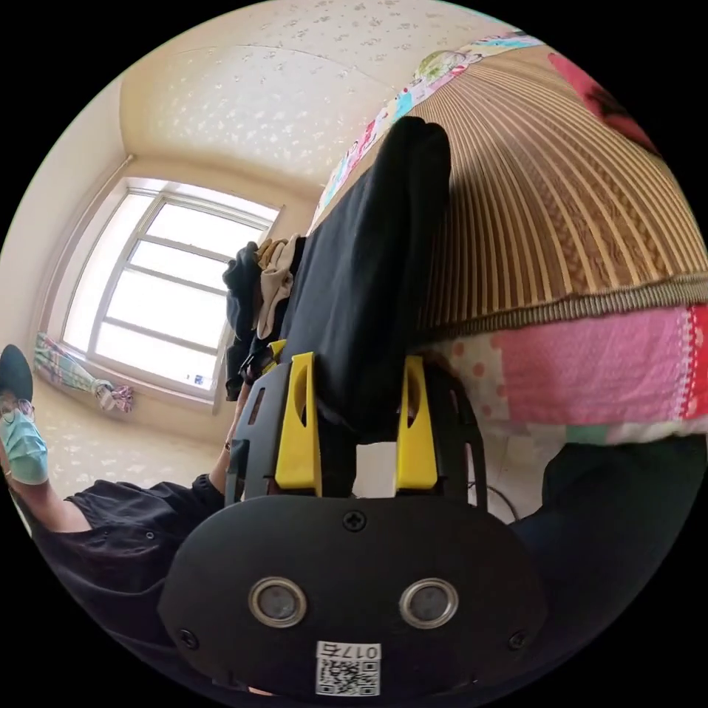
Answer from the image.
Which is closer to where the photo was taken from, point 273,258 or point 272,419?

point 272,419

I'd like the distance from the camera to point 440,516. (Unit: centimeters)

4.2 centimetres

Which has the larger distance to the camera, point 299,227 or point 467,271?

point 299,227

